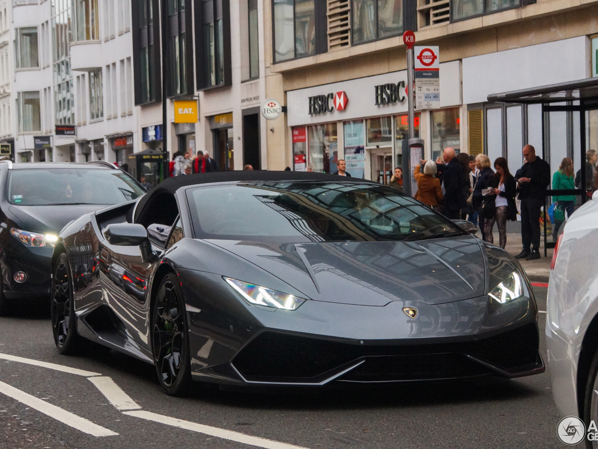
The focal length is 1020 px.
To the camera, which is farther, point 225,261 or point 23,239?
point 23,239

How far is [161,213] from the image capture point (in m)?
7.07

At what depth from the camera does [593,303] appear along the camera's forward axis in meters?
3.56

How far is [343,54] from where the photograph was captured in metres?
29.1

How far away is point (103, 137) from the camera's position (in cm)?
5550

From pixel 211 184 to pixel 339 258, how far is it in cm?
148

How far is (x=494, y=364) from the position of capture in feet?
17.5

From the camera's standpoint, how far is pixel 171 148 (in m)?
44.2

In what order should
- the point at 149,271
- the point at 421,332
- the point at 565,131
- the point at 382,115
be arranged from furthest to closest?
1. the point at 382,115
2. the point at 565,131
3. the point at 149,271
4. the point at 421,332

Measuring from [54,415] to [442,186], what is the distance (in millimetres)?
13661

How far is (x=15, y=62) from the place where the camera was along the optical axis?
250ft

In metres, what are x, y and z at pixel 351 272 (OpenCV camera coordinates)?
(0.29, 0.26, 5.58)

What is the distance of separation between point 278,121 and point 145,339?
28140 millimetres

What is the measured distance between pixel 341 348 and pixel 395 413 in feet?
1.55

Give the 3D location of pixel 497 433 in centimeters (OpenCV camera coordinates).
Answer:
(94, 99, 482)

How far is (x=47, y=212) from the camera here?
10.9 m

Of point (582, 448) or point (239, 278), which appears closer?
point (582, 448)

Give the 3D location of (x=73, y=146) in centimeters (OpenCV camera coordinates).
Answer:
(-1438, -500, 6507)

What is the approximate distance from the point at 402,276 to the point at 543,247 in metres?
13.5

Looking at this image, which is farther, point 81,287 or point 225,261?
point 81,287

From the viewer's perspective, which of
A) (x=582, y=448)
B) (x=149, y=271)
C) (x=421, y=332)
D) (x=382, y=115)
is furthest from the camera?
(x=382, y=115)

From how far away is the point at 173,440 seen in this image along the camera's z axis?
4877 mm

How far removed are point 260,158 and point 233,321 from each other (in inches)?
1245
